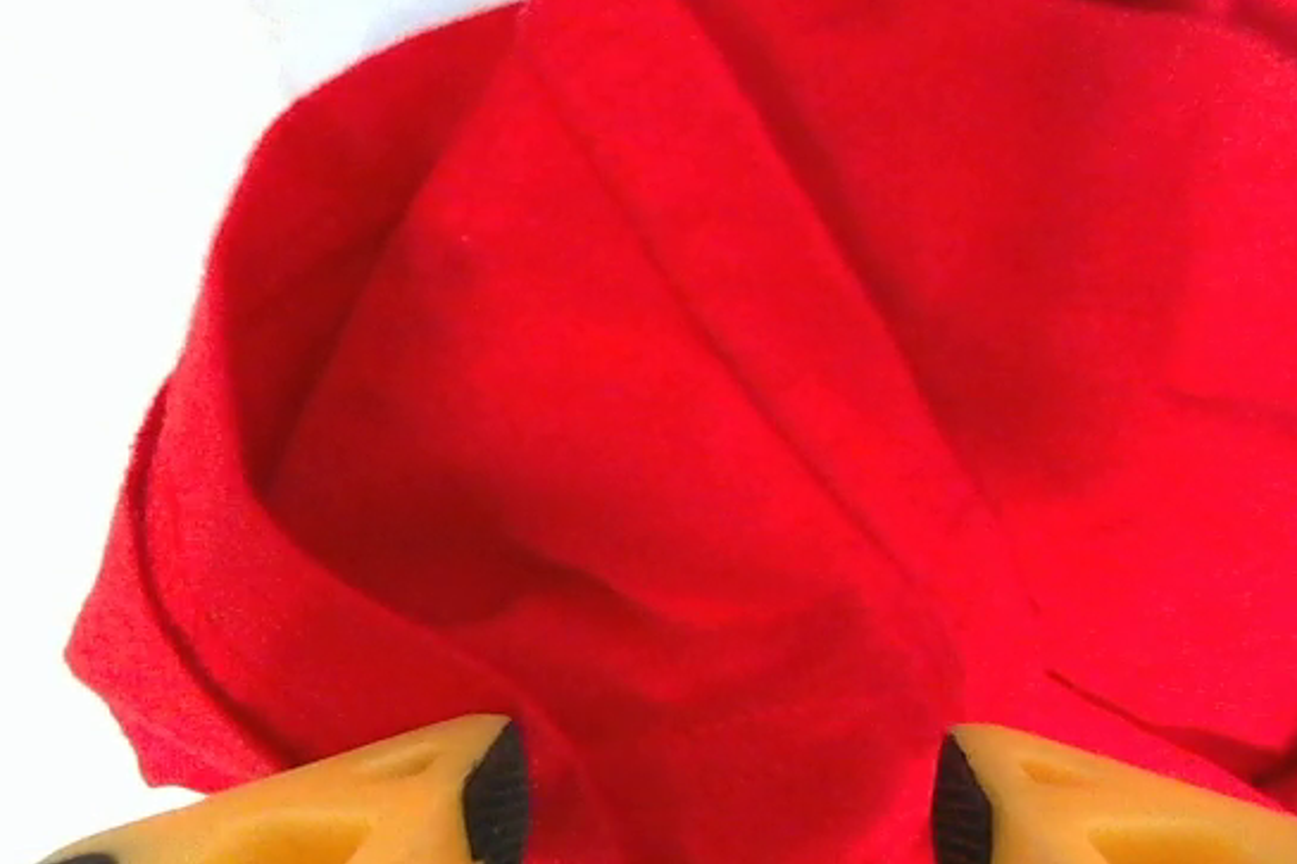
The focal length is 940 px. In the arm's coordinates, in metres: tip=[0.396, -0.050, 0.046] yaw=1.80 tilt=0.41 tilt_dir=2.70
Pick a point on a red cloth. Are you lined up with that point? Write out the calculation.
Red cloth: pixel (924, 303)
Spot straight below the gripper: (696, 705)
Offset right in the picture ~ 0.030 m
Offset up in the picture ~ 0.046 m
Picture right, in the arm's axes = (cos(yaw), sin(yaw)) = (cos(1.80), sin(1.80)) = (-0.227, 0.974)
Picture up, in the arm's axes = (-sin(yaw), cos(yaw)) = (-0.974, -0.227)
Move = offset right * picture right + offset up * picture up = 0.030 * (-0.227, 0.974) + 0.046 * (-0.974, -0.227) = (-0.052, 0.019) m
Goal = tip + move = (0.396, -0.050) + (-0.052, 0.019) = (0.344, -0.031) m
Distance to move = sqrt((-0.052)**2 + 0.019**2) = 0.055 m
Lined up (within 0.02 m)? 0.055 >= 0.02, so no
